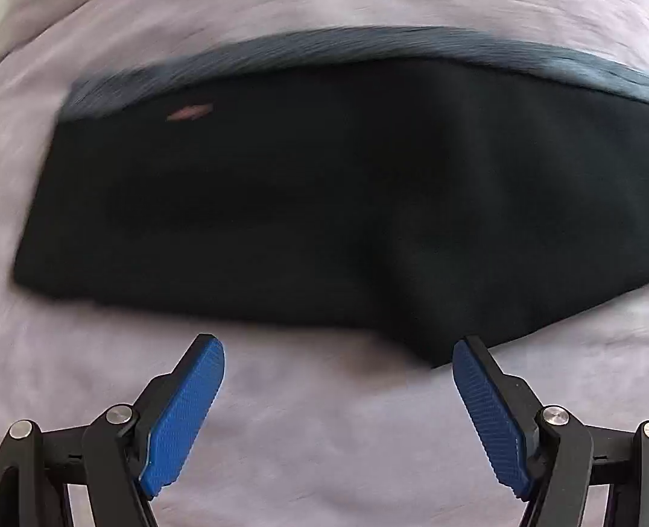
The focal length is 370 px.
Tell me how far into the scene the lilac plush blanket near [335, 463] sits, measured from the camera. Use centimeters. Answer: 16.1 cm.
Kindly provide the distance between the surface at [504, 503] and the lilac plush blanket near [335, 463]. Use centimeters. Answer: 9.1 cm.
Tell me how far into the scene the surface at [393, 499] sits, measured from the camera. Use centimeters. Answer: 15.2 cm.
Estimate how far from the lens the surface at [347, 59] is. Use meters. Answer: 0.191 m.
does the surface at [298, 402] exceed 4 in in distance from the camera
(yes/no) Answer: Yes.
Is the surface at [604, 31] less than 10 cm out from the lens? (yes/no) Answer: No.
